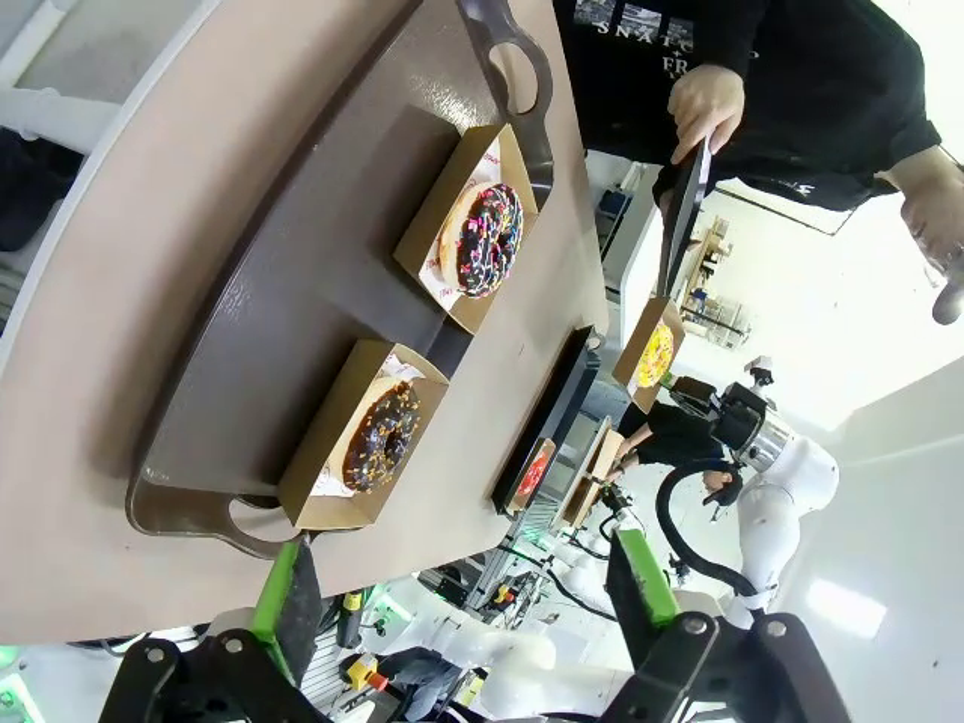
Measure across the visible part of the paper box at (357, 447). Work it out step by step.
Real size ~ 15.0 cm
Edge pixels: (313, 529), (410, 350)
Size in pixels = sqrt((410 - 313)**2 + (529 - 350)**2) = 204 px
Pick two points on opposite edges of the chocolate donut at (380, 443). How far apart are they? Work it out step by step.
Real size ~ 9.2 cm
Edge pixels: (353, 490), (411, 386)
Size in pixels = sqrt((411 - 353)**2 + (490 - 386)**2) = 119 px
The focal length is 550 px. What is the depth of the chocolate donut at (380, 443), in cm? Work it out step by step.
Distance = focal length * real size / size in pixels = 550 * 9.2 / 119 = 42.5 cm
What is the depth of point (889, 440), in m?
3.402
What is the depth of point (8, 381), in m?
0.163
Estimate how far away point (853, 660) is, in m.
2.511
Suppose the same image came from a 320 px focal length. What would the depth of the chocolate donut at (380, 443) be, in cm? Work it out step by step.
Distance = focal length * real size / size in pixels = 320 * 9.2 / 119 = 24.7 cm
